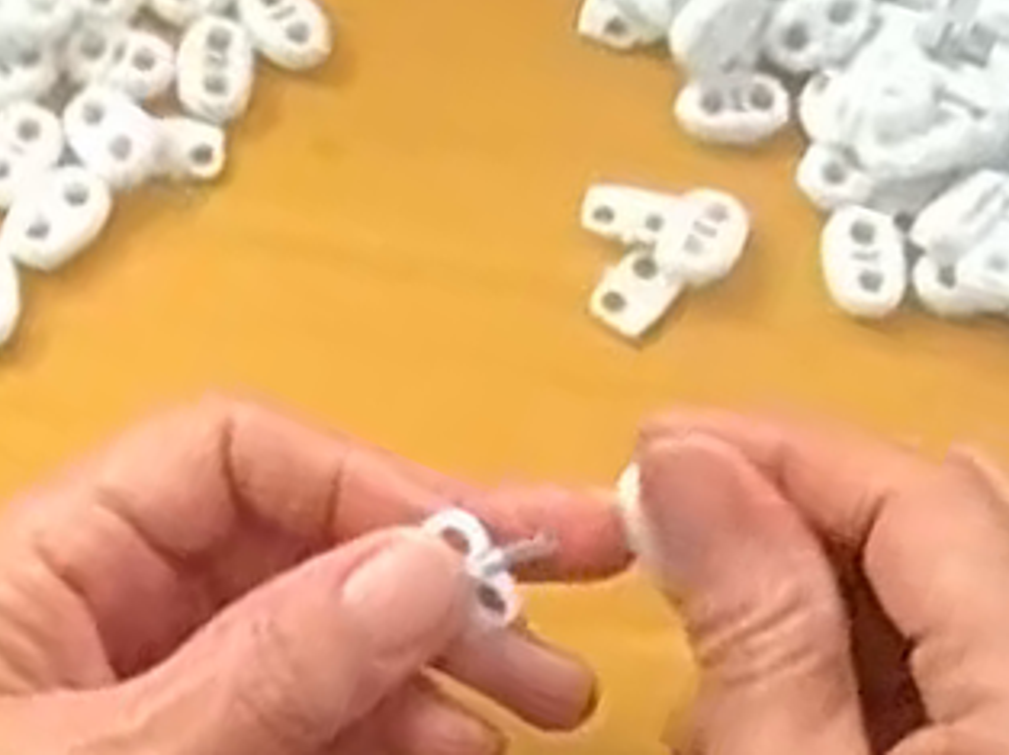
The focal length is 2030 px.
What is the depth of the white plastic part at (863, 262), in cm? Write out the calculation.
Opposite edges: (863, 206), (863, 318)
Real size ~ 2.2 cm
Size in the image = 318 - 206 = 112 px
Distance = focal length * real size / size in the image = 2030 * 2.2 / 112 = 39.9 cm
